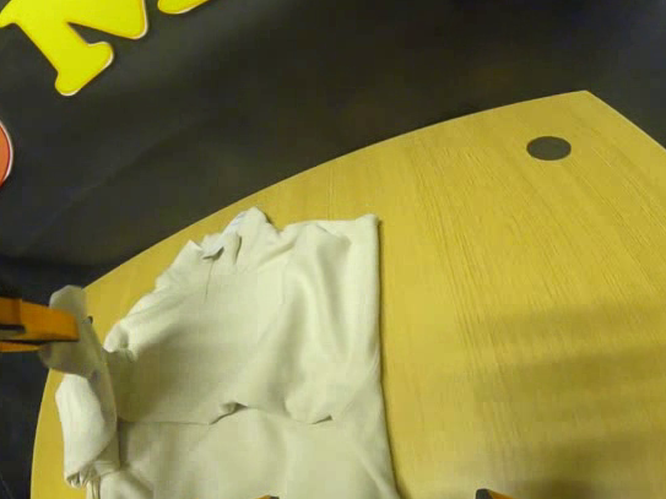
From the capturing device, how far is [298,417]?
12.08 inches

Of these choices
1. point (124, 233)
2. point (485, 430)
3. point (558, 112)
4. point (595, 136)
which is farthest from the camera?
point (124, 233)

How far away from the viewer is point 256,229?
0.553 m

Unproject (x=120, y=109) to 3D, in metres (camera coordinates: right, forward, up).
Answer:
(-0.329, 0.512, 0.262)

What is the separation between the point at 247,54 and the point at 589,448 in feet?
2.015

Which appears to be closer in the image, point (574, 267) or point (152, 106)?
point (574, 267)

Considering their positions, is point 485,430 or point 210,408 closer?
point 485,430

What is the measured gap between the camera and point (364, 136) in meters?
0.591

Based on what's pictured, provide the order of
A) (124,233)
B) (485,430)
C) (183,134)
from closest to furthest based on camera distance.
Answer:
(485,430) → (183,134) → (124,233)

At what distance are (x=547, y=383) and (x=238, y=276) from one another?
39.1 centimetres

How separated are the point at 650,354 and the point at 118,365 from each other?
0.603 m

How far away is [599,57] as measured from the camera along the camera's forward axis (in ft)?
1.403

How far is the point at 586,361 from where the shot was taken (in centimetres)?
24.2

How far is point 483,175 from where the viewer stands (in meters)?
0.446

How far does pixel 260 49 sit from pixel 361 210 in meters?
0.294

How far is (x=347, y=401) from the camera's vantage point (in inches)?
11.70

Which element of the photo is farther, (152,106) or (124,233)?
(124,233)

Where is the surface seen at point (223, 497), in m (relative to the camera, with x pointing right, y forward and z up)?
(-0.108, 0.278, -0.244)

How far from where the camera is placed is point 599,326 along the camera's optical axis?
25.7 centimetres

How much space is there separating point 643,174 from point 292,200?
0.478 metres

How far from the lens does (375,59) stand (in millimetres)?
485

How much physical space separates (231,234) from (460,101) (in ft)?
1.345

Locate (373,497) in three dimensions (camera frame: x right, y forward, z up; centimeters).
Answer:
(2.6, 23.3, -20.4)
